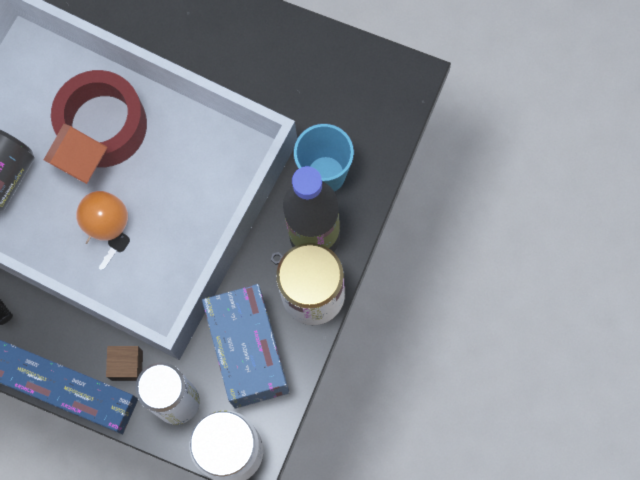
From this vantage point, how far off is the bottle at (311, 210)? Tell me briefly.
About 1.37 metres from the camera.

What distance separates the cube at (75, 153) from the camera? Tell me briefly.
I'd estimate 1.47 metres.

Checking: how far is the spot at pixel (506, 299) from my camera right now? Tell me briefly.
Estimated at 2.15 metres.

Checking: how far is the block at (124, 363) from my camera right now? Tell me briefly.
Estimated at 1.48 metres.

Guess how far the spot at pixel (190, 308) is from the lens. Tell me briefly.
Looks like 1.45 metres.

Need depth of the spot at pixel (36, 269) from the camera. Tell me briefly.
It's about 1.54 metres away.

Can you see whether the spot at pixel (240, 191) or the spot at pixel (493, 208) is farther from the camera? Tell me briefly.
The spot at pixel (493, 208), it's more distant.

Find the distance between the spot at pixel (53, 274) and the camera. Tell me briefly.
Its depth is about 1.54 metres.

